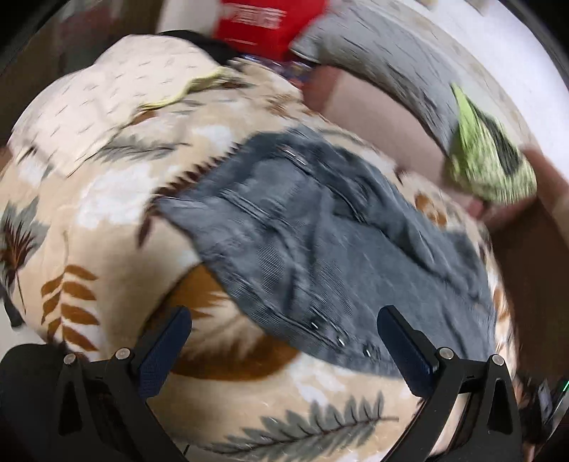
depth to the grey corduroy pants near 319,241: 195 millimetres
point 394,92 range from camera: 465 millimetres
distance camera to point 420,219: 372 millimetres
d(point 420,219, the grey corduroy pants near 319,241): 302 millimetres
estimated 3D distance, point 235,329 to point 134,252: 106 millimetres
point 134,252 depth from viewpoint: 154 millimetres
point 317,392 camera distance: 150 millimetres
